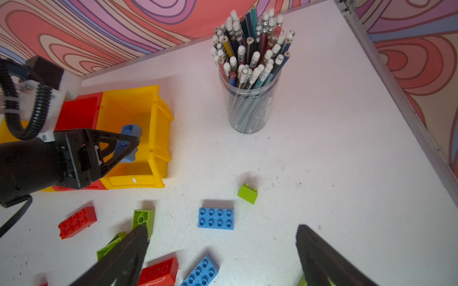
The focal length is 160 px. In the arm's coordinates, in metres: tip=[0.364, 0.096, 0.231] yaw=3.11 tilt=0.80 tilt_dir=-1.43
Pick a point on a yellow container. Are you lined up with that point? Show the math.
Yellow container: pixel (159, 138)
Spot straight below the gripper: (238, 209)
Error right in the picture ≈ -0.147 m
Error up in the picture ≈ 0.124 m
Picture right, in the arm's axes = (cos(yaw), sin(yaw)) = (cos(3.11), sin(3.11)) = (-1.000, 0.032)
Picture up, in the arm's axes = (-sin(yaw), cos(yaw)) = (-0.032, -1.000)
Move = error right * picture right + error up * picture up = -0.147 * (-1.000, 0.032) + 0.124 * (-0.032, -1.000) = (0.143, -0.129) m
Target = tip + move = (0.364, 0.096) + (0.143, -0.129) = (0.507, -0.033) m
Distance to move = sqrt(0.143^2 + (-0.129)^2) = 0.193 m
Lined up (within 0.02 m)? 0.193 >= 0.02, so no
